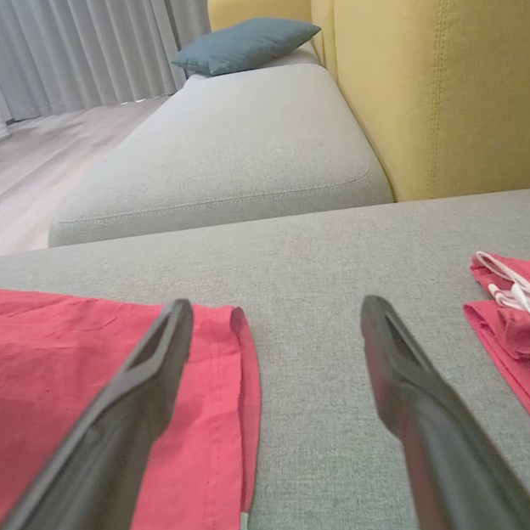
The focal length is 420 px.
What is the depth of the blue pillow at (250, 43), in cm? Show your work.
Real size ≈ 54.9 cm
Edges: (181, 67), (309, 23)
Size in pixels = √((309 − 181)² + (67 − 23)²) = 135 px
Depth = focal length × real size ÷ size in pixels = 420 × 54.9 ÷ 135 = 170.8 cm
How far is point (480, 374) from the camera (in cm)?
23.0
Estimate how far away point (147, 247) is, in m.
0.436
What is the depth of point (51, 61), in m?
3.535
